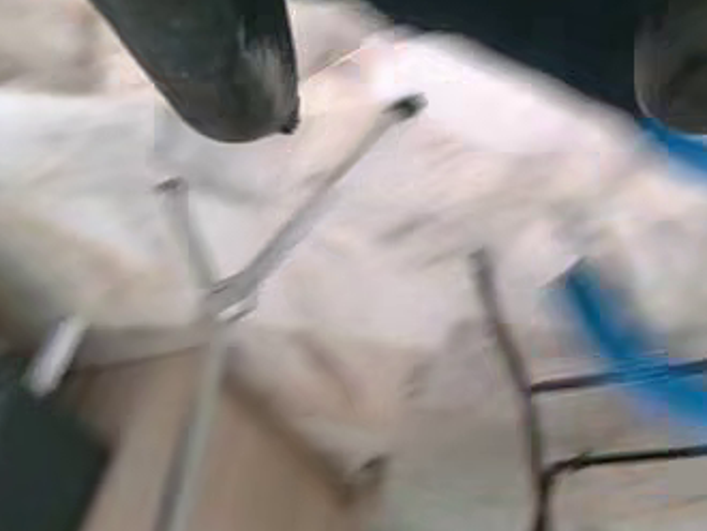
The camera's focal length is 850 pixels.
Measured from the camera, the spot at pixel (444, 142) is 108.2 centimeters away.
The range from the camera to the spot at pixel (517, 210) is 115.7 centimeters.
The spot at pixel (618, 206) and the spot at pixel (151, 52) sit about 111.9 centimeters from each other.
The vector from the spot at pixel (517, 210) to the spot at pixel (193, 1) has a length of 111.6 centimeters.
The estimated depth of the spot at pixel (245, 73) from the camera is 7.8 centimeters.
